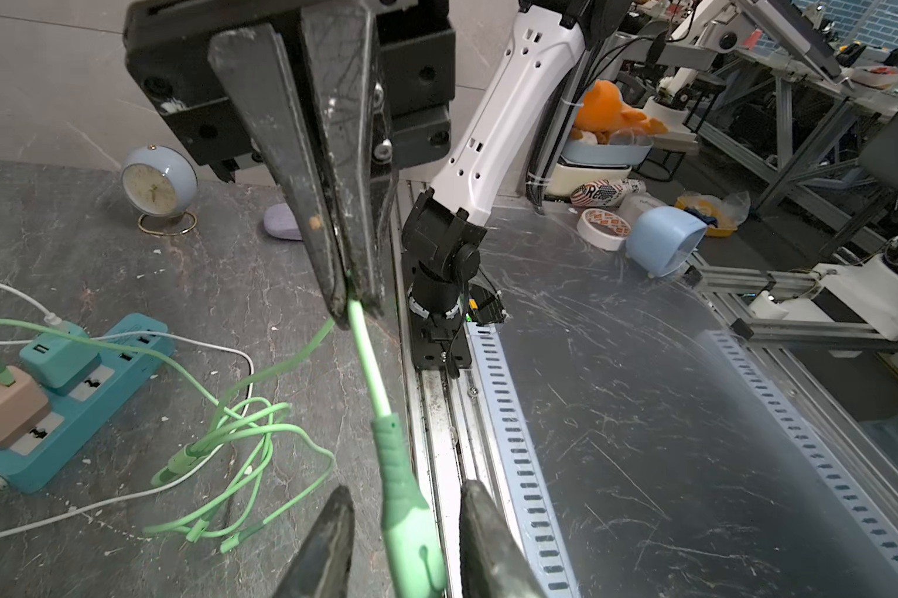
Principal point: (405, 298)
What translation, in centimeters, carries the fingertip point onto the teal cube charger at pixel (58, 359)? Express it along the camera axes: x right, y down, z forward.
(-28.9, 0.7, 23.1)
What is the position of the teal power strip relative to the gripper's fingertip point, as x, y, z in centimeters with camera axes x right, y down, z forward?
(-29.1, 7.5, 21.6)
